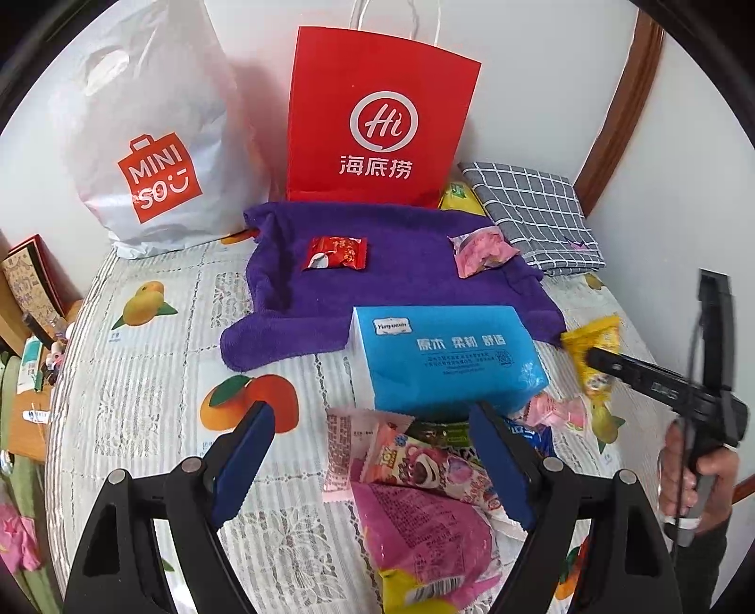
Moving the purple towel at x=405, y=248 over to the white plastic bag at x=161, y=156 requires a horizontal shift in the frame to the left.
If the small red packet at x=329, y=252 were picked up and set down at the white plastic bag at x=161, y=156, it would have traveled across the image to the left.
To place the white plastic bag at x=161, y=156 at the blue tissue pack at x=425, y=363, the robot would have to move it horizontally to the right in the image.
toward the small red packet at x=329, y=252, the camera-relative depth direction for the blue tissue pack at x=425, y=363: farther
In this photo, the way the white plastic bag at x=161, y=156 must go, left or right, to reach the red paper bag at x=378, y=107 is right.
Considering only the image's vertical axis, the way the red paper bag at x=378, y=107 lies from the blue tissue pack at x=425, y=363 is up.
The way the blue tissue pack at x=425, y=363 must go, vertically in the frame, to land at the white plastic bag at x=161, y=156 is up.
